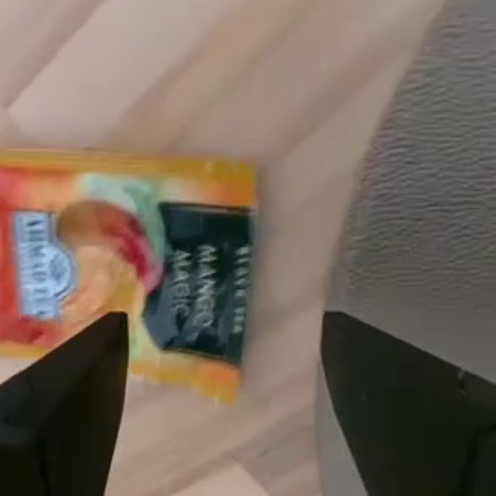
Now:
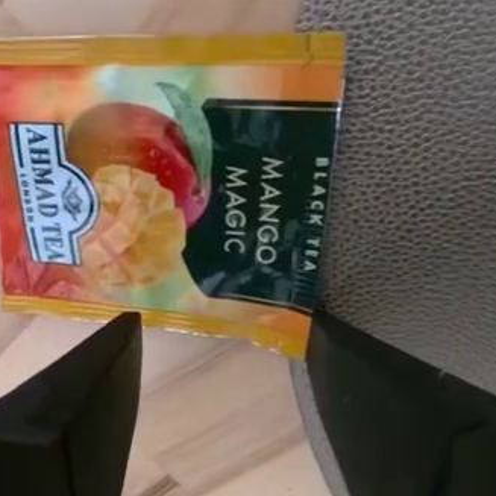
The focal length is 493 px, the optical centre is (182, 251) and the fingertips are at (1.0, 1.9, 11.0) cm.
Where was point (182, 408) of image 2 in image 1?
[129, 439]
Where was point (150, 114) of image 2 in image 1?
[118, 211]
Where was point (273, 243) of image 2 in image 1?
[210, 310]
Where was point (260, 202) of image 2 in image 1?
[200, 278]
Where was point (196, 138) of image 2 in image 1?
[153, 230]
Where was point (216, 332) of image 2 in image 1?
[165, 378]
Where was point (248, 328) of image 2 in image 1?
[190, 376]
